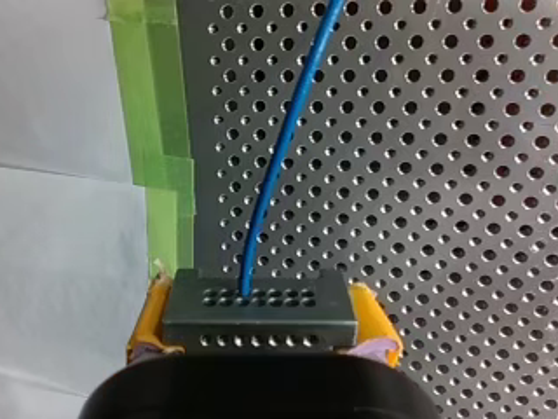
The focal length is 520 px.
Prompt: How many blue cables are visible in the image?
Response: One blue cable.

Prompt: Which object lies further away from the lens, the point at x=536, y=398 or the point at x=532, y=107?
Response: the point at x=536, y=398

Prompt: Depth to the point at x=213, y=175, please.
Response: 0.392 metres

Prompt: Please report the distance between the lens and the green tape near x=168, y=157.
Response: 0.394 metres

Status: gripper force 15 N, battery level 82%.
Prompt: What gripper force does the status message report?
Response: The reported gripper force is 15 N.

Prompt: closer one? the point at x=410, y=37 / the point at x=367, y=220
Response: the point at x=410, y=37

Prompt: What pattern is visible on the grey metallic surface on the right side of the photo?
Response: The surface is perforated with rows of round holes in alternating larger and smaller sizes.

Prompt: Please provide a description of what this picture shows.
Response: A blue cable extends from a dark grey rectangular piece with holes, above a perforated metal surface bordered by green tape and white sheets.

